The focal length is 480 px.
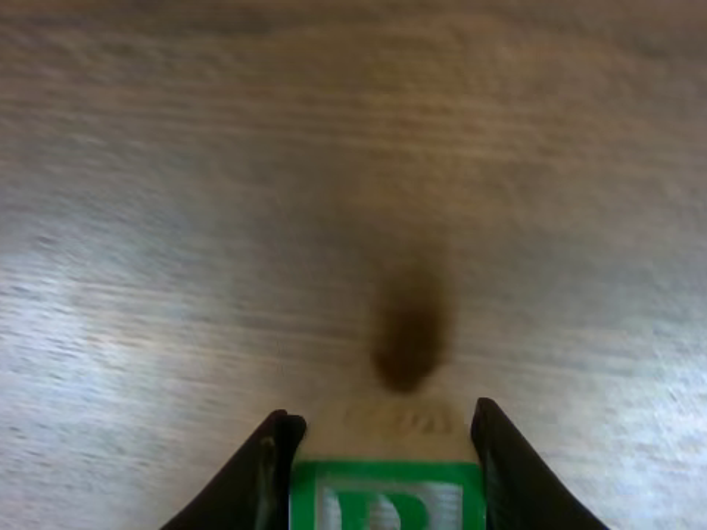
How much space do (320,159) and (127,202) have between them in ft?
0.149

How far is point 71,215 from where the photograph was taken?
11.1 cm

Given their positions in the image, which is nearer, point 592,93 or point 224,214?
point 592,93

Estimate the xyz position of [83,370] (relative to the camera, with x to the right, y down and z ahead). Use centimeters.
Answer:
(-7.1, 2.8, 12.7)

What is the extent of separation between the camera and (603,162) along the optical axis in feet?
0.288

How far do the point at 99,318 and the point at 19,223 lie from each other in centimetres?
2.9

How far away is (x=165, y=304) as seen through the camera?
11.6cm

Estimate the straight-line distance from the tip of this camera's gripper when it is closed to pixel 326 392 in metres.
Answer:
0.024

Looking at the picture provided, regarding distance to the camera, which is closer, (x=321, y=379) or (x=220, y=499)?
(x=220, y=499)

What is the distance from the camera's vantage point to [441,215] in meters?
0.097

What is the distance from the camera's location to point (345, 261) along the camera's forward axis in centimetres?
10.4

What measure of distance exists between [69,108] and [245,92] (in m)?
0.039

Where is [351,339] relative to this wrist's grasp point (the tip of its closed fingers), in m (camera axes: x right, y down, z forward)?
(-0.003, -0.017, 0.015)

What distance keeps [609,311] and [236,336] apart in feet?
0.274

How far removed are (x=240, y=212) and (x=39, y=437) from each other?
0.097m

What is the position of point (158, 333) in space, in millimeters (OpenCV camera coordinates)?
(-48, 17, 119)

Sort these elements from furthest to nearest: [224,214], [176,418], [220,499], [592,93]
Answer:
[176,418], [224,214], [592,93], [220,499]

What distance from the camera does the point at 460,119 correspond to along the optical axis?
9.0 centimetres

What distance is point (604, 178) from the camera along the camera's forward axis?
8.9cm

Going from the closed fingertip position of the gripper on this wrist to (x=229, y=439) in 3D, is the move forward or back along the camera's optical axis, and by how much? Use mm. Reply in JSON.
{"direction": "forward", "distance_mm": 32}

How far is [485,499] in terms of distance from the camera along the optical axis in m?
0.068

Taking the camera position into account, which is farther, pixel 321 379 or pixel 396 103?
pixel 321 379

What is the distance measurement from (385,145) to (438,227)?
0.020 metres

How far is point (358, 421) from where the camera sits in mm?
86

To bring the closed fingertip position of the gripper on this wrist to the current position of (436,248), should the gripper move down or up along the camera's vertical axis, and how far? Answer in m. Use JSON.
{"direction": "up", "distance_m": 0.038}

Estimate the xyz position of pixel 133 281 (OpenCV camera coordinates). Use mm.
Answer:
(-52, 4, 115)

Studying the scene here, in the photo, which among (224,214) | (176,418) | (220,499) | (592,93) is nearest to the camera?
(220,499)
